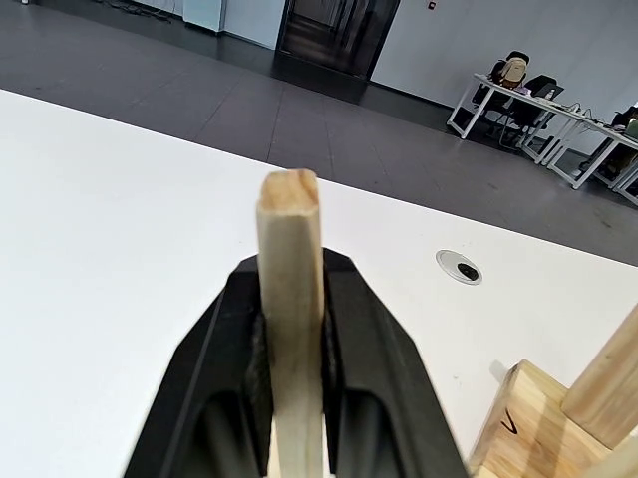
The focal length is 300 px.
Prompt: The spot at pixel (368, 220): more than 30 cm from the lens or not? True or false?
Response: true

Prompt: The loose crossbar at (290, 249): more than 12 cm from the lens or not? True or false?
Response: false

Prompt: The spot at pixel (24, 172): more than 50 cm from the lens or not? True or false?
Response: false

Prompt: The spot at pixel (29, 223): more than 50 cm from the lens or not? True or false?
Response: false

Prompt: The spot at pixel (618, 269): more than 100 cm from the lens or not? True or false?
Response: false

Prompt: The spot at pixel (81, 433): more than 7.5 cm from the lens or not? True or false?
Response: true

